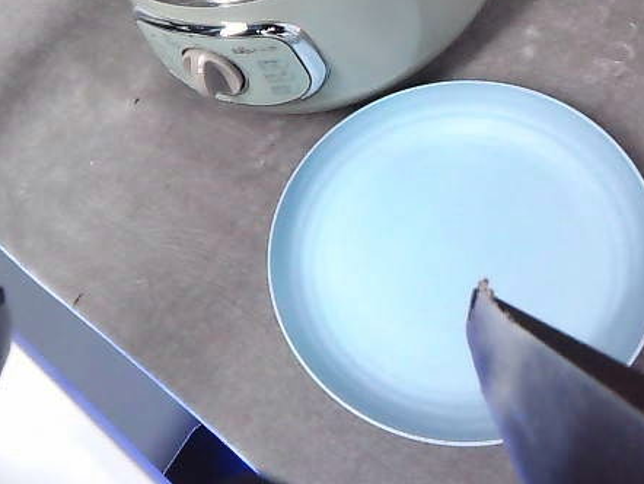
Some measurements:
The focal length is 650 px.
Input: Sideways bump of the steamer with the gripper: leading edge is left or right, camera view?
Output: right
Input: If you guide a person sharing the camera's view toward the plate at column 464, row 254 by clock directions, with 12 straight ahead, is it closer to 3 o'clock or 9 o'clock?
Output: 3 o'clock
